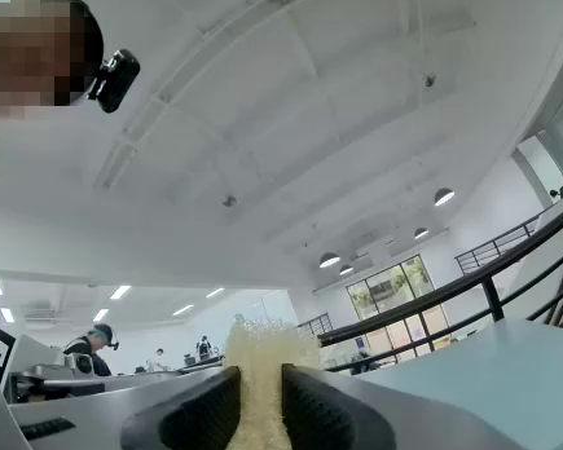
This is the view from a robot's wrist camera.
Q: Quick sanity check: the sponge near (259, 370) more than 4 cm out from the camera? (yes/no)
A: Yes.
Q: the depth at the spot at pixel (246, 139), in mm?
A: 2973 mm.
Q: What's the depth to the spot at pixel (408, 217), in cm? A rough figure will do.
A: 615 cm.
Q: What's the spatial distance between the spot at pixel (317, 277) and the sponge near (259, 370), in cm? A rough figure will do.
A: 729 cm.
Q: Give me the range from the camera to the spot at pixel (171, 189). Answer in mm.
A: 3009 mm.
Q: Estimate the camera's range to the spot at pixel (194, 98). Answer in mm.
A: 2232 mm.
